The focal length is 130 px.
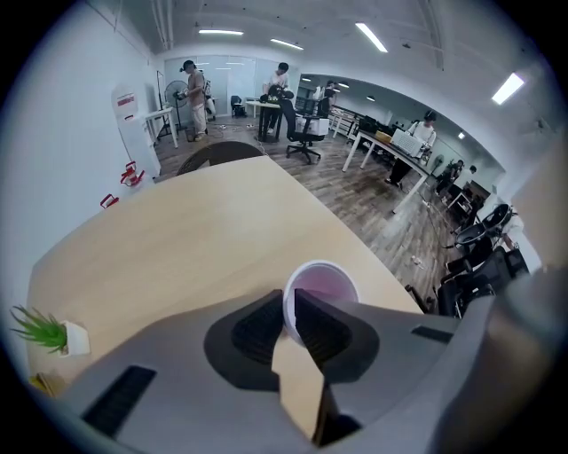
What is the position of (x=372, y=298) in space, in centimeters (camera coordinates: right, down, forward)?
(14.1, 12.1, 18.4)

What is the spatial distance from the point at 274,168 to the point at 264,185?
98 mm

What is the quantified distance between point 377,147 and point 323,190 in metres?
3.386

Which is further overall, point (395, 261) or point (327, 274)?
point (395, 261)

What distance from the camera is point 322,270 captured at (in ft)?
0.405

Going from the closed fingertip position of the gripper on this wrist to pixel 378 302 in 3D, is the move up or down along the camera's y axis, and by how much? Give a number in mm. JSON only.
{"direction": "down", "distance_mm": 77}

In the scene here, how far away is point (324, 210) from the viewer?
294 mm

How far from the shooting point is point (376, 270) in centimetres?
21.9

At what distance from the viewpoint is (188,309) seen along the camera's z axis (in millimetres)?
135

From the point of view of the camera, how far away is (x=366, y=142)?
349.8 cm

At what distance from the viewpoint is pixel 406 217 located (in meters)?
1.713

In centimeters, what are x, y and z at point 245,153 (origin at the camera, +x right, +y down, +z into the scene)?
(-24.3, -41.9, 70.7)

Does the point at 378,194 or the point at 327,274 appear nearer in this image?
the point at 327,274

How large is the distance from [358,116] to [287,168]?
3894 mm

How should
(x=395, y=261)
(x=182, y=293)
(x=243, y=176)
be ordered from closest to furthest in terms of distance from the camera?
(x=182, y=293) → (x=243, y=176) → (x=395, y=261)

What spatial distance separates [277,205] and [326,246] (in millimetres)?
130

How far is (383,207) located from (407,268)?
0.977m

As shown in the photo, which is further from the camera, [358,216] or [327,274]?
[358,216]

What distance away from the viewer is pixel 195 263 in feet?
0.573

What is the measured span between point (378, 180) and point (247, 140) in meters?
2.808

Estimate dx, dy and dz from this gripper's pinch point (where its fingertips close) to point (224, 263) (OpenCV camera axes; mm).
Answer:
(-100, 4, 75)

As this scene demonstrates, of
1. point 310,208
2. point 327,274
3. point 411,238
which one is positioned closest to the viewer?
point 327,274

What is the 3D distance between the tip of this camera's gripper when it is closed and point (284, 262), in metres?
0.094

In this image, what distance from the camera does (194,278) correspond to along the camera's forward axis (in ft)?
0.528

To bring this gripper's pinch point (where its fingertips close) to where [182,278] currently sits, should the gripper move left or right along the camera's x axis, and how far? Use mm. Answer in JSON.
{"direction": "left", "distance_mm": 158}

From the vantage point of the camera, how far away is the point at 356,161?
2.687 meters

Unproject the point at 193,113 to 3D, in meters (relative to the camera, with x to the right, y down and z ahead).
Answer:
(-1.891, -2.271, 1.907)
